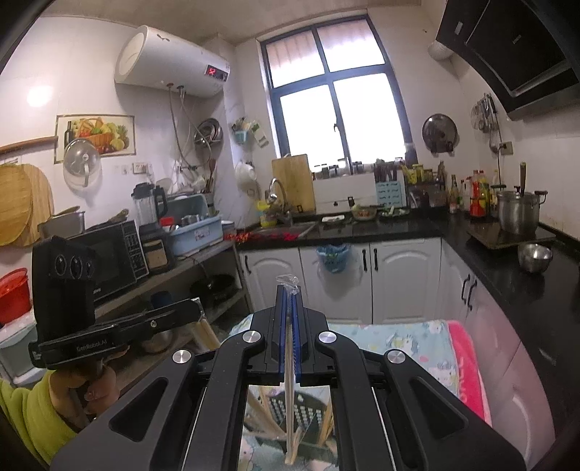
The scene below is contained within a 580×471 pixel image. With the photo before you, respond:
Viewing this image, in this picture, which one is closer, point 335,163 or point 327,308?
point 327,308

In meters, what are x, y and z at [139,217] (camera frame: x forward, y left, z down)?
(0.938, 0.753, -0.100)

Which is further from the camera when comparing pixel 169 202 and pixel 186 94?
pixel 186 94

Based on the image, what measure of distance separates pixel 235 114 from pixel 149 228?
4.092 feet

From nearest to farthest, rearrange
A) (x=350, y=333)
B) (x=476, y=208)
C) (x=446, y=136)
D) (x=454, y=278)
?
(x=350, y=333)
(x=454, y=278)
(x=476, y=208)
(x=446, y=136)

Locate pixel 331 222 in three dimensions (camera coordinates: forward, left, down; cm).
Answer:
(155.3, -30.2, -10.7)

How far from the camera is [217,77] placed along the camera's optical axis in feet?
4.27

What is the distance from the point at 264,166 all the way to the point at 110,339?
6.143 feet

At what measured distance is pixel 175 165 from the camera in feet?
4.63

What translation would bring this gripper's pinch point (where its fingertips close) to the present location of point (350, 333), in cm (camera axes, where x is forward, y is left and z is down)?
(52.3, -20.0, 27.3)

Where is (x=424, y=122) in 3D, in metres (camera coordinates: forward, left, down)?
(1.284, -1.032, -0.872)

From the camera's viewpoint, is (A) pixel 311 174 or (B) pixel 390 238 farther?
(A) pixel 311 174

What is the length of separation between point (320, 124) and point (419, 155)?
0.86 meters

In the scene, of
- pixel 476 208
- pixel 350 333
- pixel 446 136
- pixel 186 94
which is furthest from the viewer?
pixel 186 94

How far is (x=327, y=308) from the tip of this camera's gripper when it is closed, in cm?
131.8

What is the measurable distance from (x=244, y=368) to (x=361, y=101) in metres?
1.97

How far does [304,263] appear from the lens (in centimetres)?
131.9

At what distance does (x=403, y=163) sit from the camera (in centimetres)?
144.6

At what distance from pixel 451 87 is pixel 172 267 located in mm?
2276

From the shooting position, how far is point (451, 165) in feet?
4.11

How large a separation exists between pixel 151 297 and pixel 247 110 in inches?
66.68

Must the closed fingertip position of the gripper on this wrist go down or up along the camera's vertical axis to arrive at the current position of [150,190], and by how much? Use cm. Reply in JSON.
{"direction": "up", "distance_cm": 26.7}

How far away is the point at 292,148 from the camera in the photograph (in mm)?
1854

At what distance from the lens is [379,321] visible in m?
1.25

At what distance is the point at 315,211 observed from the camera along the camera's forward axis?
1.79m

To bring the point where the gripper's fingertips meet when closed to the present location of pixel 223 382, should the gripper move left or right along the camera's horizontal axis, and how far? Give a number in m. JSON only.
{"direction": "left", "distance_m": 0.021}

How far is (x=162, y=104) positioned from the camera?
1228mm
